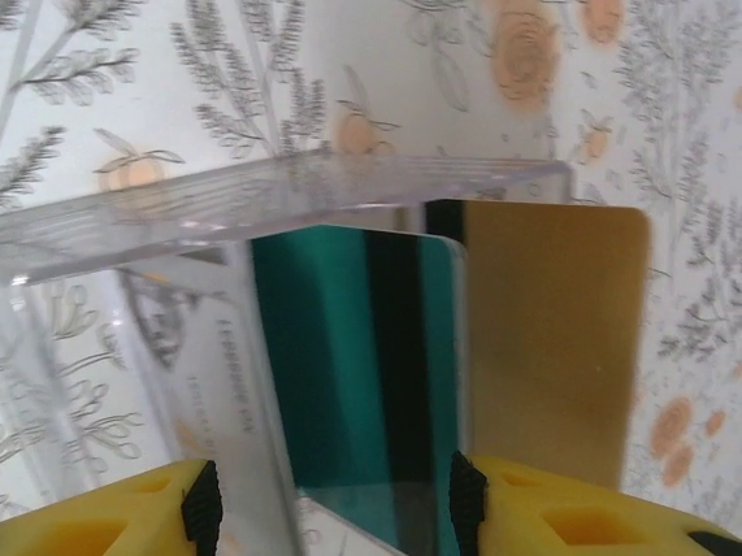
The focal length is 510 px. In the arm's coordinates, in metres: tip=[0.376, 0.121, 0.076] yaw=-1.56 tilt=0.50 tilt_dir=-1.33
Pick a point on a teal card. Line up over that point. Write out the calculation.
Teal card: at (352, 366)
Going straight down, the gripper lands at: (229, 351)
Gap right in the picture ≈ 0.011 m
Gap up in the picture ≈ 0.015 m (measured parallel to the ground, though from here the point appears below the landing spot)
Picture right, in the arm's axes = (cos(yaw), sin(yaw)) = (cos(-1.56), sin(-1.56)) = (0.011, -1.000)
Picture up, in the arm's axes = (-sin(yaw), cos(yaw)) = (1.000, 0.011)
Move = gap right · picture right + gap up · picture up = 0.011 · (0.011, -1.000) + 0.015 · (1.000, 0.011) = (0.015, -0.011) m
New position = tip + move = (0.376, 0.121) + (0.015, -0.011) = (0.391, 0.110) m
Distance to move = √(0.015² + (-0.011)²) = 0.019 m
Lined up already (within 0.02 m)? 0.019 < 0.02, so yes
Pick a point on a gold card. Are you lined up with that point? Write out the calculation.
Gold card: at (555, 341)
Going straight down, the gripper lands at: (229, 351)
Gap right in the picture ≈ 0.051 m
Gap up in the picture ≈ 0.017 m
Picture right, in the arm's axes = (cos(yaw), sin(yaw)) = (cos(-1.56), sin(-1.56)) = (0.011, -1.000)
Picture up, in the arm's axes = (-sin(yaw), cos(yaw)) = (1.000, 0.011)
Move = gap right · picture right + gap up · picture up = 0.051 · (0.011, -1.000) + 0.017 · (1.000, 0.011) = (0.018, -0.051) m
New position = tip + move = (0.376, 0.121) + (0.018, -0.051) = (0.394, 0.070) m
Distance to move = √(0.018² + (-0.051)²) = 0.054 m
Lined up (within 0.02 m)? 0.054 ≥ 0.02, so no
